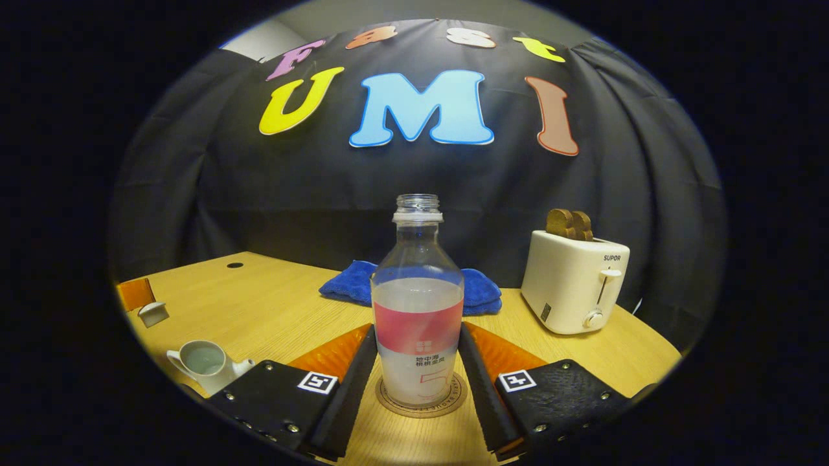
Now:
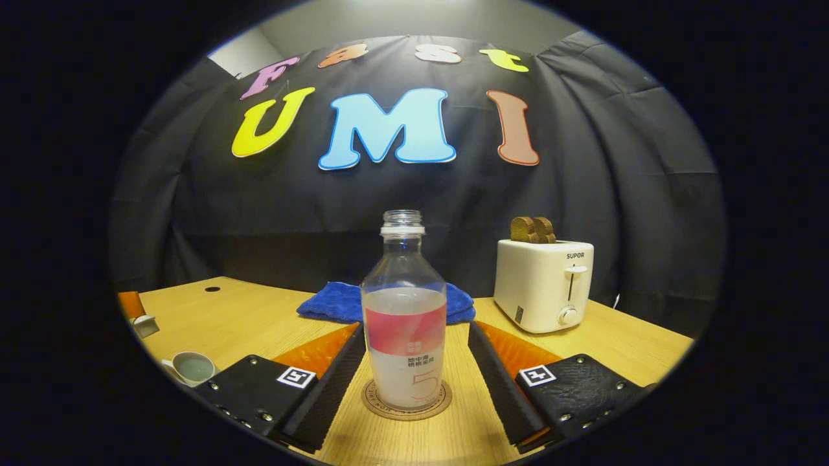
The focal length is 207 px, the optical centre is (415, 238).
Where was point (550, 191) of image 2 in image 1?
[587, 184]
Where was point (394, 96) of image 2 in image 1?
[428, 76]
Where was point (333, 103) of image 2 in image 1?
[363, 82]
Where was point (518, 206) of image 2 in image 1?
[555, 196]
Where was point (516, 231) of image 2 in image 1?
[552, 223]
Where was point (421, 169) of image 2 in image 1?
[457, 151]
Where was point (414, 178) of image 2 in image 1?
[449, 159]
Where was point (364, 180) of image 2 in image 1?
[397, 158]
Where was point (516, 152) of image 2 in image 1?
[556, 140]
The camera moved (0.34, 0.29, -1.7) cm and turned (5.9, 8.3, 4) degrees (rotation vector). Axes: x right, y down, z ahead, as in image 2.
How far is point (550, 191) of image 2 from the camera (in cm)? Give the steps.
Same point in image 1: (587, 184)
Lens distortion: too large to triangulate
Depth by eye ≈ 46.8 cm
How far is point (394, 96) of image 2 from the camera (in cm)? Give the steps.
Same point in image 1: (428, 76)
Lens distortion: too large to triangulate
Depth by eye ≈ 44.9 cm
